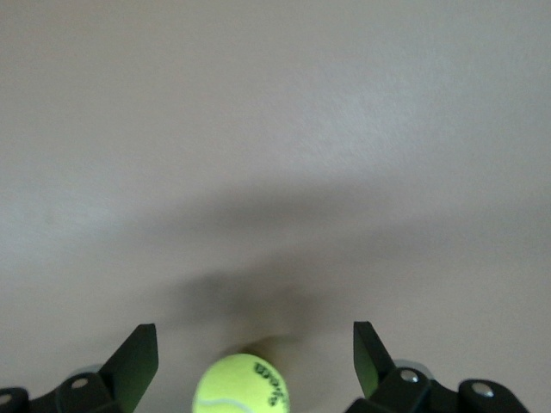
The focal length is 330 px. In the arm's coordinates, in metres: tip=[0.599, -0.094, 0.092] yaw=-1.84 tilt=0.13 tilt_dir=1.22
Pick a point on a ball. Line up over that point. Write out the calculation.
Ball: at (242, 387)
Where the gripper would land: (278, 271)
Gap right in the image ≈ -0.020 m
Gap up in the image ≈ -0.068 m
Image right, in the arm's axes = (cos(yaw), sin(yaw)) = (cos(-1.84), sin(-1.84)) = (-0.266, -0.964)
Image up, in the arm's axes = (-sin(yaw), cos(yaw)) = (0.964, -0.266)
Move = gap right × image right + gap up × image up = -0.020 × (-0.266, -0.964) + (-0.068) × (0.964, -0.266) = (-0.060, 0.037) m
New position = tip + move = (0.599, -0.094) + (-0.060, 0.037) = (0.539, -0.057) m
Distance to move = √((-0.060)² + 0.037²) = 0.070 m
Lined up before moving (within 0.02 m)? 0.070 ≥ 0.02, so no
